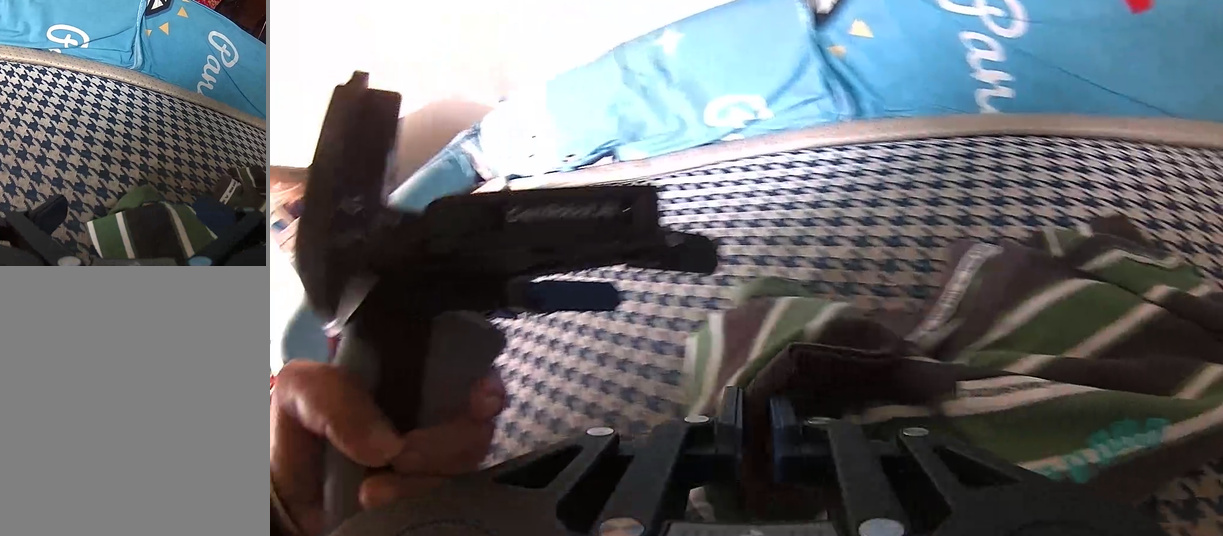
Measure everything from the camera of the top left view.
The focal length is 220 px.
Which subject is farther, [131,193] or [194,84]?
[194,84]

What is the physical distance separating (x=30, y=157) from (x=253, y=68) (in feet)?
1.517

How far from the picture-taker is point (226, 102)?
1.498 ft

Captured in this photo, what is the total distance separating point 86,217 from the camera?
21.4 cm

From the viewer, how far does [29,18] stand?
327 mm

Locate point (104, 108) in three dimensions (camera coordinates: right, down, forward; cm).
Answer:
(-4.2, -3.7, 32.4)

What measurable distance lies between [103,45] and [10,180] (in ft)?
0.902

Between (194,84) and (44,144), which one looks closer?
(44,144)

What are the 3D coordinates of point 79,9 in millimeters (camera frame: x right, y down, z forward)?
(-94, -216, 337)

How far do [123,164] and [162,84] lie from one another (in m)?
0.197

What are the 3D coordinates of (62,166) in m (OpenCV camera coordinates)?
(-0.081, 0.037, 0.242)

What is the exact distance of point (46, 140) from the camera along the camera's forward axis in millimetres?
255

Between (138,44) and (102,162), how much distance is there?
9.01 inches

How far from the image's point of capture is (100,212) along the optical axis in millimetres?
222

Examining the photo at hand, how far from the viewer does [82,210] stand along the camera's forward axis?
8.55 inches

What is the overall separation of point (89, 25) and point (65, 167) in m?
0.254

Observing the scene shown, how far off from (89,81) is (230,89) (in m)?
0.300

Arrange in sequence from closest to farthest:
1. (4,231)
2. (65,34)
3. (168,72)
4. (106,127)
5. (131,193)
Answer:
(4,231)
(131,193)
(106,127)
(65,34)
(168,72)

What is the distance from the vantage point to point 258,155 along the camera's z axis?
387 mm

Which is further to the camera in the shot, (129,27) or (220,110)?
(220,110)

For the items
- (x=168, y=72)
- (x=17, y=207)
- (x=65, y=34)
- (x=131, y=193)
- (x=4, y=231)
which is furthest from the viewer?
(x=168, y=72)

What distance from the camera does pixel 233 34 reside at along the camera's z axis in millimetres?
391

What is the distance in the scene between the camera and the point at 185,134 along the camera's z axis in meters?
0.346
